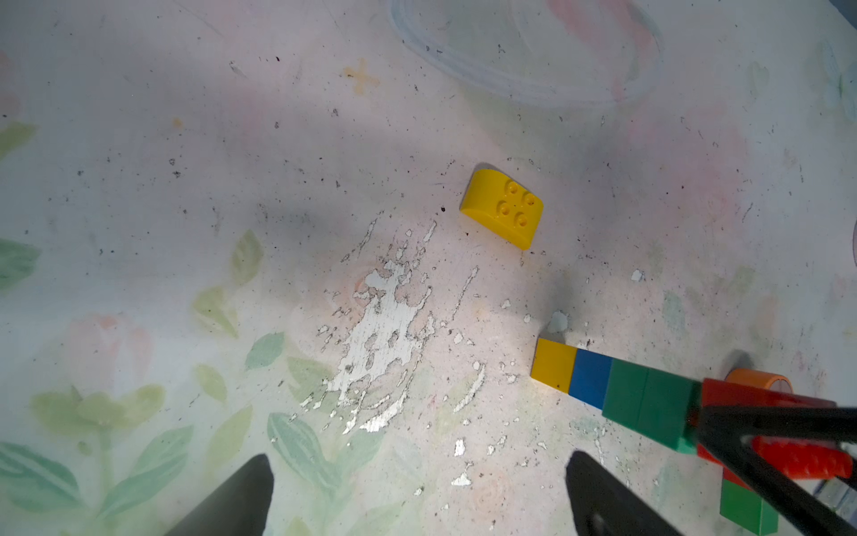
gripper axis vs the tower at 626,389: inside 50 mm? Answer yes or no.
no
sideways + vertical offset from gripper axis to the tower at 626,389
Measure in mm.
right by 111, down by 30
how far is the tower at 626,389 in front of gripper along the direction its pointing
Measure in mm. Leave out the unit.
58
